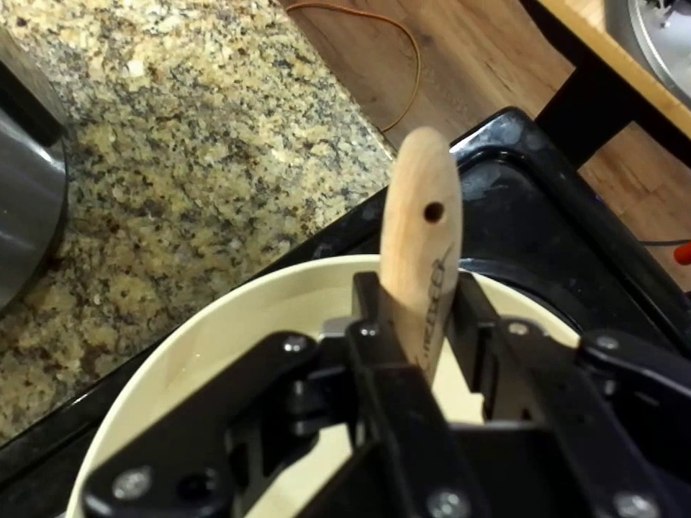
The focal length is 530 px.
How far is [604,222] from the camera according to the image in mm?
348

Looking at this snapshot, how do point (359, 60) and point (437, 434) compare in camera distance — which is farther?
point (359, 60)

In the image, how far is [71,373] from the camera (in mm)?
360

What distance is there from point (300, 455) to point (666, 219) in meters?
1.495

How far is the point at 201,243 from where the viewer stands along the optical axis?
38.8cm

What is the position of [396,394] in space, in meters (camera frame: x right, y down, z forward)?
(0.009, 0.024, 0.096)

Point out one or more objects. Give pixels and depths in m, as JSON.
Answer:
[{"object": "granite counter", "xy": [204, 165], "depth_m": 0.403}, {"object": "handle", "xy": [423, 238], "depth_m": 0.145}]

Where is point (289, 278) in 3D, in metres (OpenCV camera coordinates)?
(-0.028, 0.010, 0.264)

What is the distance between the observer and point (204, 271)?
383 mm

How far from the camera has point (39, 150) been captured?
0.316m

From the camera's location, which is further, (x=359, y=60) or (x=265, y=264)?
(x=359, y=60)

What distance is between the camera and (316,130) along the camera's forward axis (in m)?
0.416

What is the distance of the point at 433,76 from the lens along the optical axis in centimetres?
141.1

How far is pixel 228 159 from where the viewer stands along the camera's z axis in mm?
405

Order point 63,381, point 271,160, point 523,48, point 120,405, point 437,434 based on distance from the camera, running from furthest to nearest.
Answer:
point 523,48 → point 271,160 → point 63,381 → point 120,405 → point 437,434

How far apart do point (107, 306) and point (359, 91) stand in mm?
1136

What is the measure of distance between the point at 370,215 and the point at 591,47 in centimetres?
24.9

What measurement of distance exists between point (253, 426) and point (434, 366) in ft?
0.260
